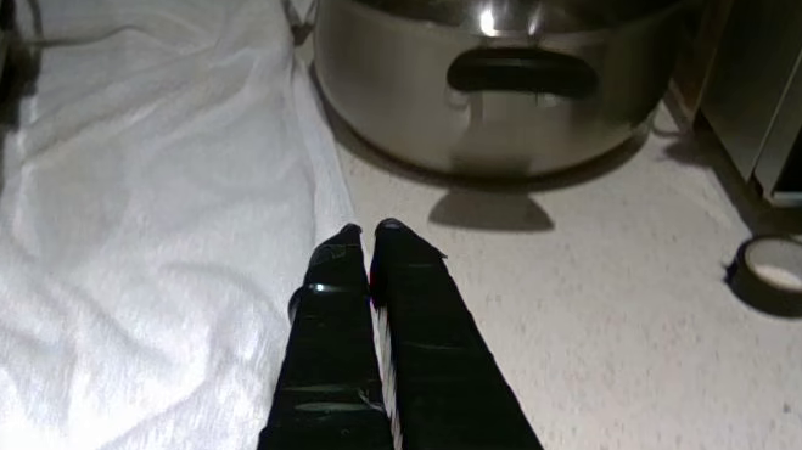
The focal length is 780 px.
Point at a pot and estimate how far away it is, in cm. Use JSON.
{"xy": [509, 0], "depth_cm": 60.4}
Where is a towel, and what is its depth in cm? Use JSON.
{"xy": [22, 395], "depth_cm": 38.1}
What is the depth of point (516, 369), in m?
0.404
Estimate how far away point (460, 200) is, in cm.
49.9
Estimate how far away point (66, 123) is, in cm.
54.9
